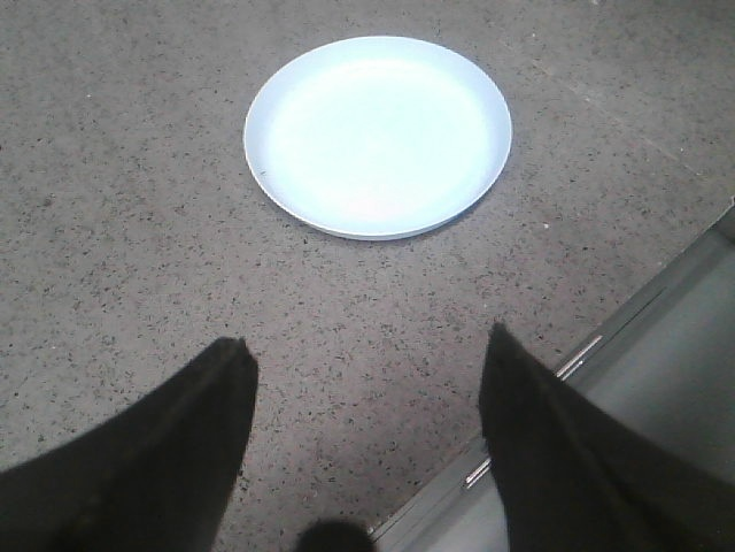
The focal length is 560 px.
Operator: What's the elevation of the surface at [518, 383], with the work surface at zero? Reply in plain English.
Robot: It's 20.3 cm up.
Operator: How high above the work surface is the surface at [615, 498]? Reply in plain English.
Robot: It's 22.7 cm up.
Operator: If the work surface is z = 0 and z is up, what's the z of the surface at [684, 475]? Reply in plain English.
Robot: Its height is 22.7 cm.
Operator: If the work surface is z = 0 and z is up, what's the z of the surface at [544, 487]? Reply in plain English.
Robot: It's 20.8 cm up.
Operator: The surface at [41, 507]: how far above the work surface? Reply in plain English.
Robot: It's 23.7 cm up.
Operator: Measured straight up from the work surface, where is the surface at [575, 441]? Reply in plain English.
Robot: Its height is 22.0 cm.
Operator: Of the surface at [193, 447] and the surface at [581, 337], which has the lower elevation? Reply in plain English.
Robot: It's the surface at [581, 337].
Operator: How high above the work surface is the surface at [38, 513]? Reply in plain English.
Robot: Its height is 23.8 cm.
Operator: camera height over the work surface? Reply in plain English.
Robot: It's 30.4 cm up.
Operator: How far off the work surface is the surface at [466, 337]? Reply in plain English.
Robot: It's 0.0 cm up.
